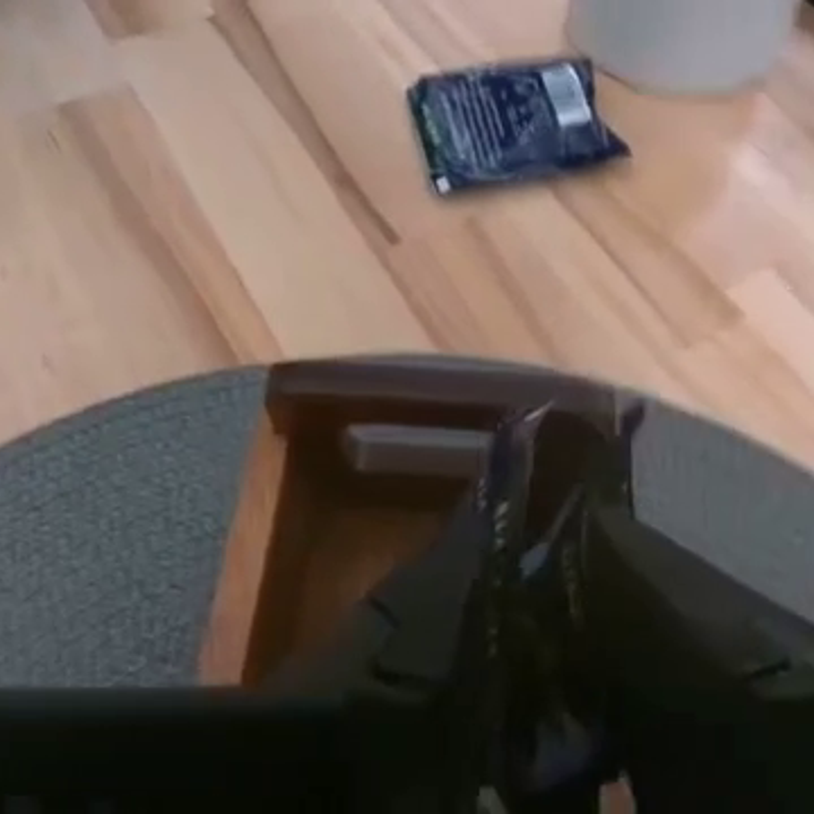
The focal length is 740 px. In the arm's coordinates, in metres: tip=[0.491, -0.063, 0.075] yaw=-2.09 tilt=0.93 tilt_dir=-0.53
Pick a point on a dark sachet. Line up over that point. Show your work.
Dark sachet: at (507, 120)
Going straight down, the gripper lands at: (509, 671)
Offset right in the image ≈ 0.002 m
Offset up in the image ≈ 0.196 m
Image right, in the arm's axes = (cos(yaw), sin(yaw)) = (cos(-2.09), sin(-2.09)) = (-0.496, -0.868)
Image up, in the arm's axes = (-sin(yaw), cos(yaw)) = (0.868, -0.496)
Move = offset right · image right + offset up · image up = 0.002 · (-0.496, -0.868) + 0.196 · (0.868, -0.496) = (0.169, -0.099) m
Goal = tip + move = (0.491, -0.063) + (0.169, -0.099) = (0.660, -0.162) m
Length of the move = √(0.169² + (-0.099)²) = 0.196 m
Lined up before the move (within 0.02 m)? 0.196 ≥ 0.02, so no
